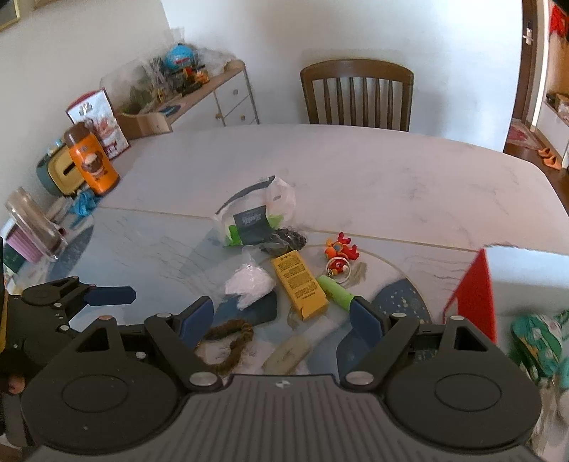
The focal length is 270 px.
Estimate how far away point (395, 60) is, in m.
0.858
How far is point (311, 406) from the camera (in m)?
0.048
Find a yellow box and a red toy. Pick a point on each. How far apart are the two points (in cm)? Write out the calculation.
Yellow box: at (309, 299), depth ≈ 25.5 cm
Red toy: at (334, 249), depth ≈ 31.0 cm
Gap in the image plane ≈ 5.8 cm
Depth gap = 31.0 − 25.5 = 5.5 cm
Distance = √(gap in the image plane² + depth gap²) = √(5.8² + 5.5²) = 8.0 cm
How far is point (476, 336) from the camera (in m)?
0.066
